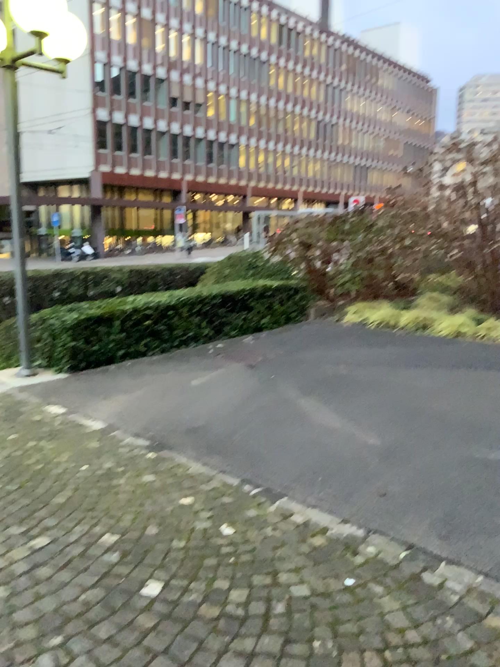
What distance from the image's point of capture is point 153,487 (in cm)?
334

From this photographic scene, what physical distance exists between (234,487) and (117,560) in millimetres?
927

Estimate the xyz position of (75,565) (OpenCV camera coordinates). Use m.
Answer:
(-0.80, 1.11, 2.56)

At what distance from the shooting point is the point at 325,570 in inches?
99.3

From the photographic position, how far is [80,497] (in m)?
3.22

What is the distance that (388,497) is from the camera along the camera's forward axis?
10.6 ft

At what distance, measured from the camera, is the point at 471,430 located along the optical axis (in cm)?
434

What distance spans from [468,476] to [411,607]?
4.67ft

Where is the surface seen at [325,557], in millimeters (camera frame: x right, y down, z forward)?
(363, 1097, 2625)

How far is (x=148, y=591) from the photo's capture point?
237cm

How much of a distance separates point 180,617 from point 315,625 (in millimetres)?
537

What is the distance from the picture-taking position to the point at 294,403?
495 cm

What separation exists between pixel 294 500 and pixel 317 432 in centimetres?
112

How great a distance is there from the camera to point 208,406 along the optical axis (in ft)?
15.9

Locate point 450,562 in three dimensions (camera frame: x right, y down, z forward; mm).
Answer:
(945, 1109, 2596)

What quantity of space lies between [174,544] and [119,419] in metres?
1.94

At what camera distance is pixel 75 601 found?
7.56ft
